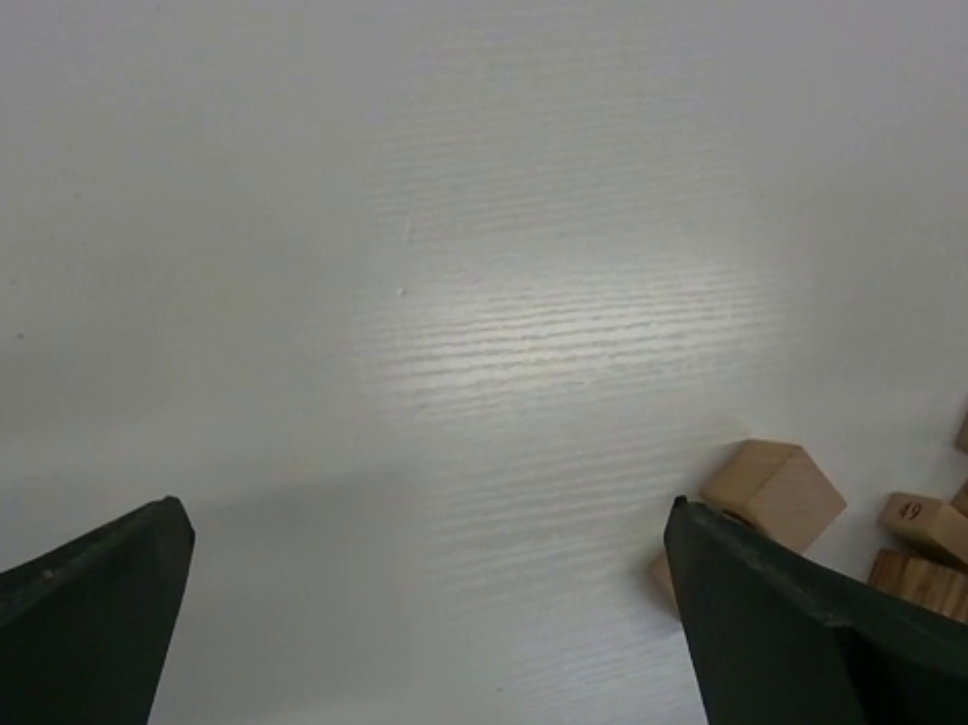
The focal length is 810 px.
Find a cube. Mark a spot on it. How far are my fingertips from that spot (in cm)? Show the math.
Where the fingertips would meet: at (423, 522), depth ≈ 14.9 cm
Cube: at (779, 493), depth ≈ 27.3 cm
Ahead = object depth - fingertip depth = 27.3 - 14.9 = 12.4 cm
Right of the fingertips ≈ 11.5 cm
Down from the fingertips ≈ 0.6 cm
Straight-line distance = √(ahead² + right² + down²) = √(12.4² + 11.5² + 0.6²) = 16.9 cm
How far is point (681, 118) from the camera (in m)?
0.290
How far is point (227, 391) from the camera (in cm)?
25.6
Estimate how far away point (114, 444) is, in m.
0.249
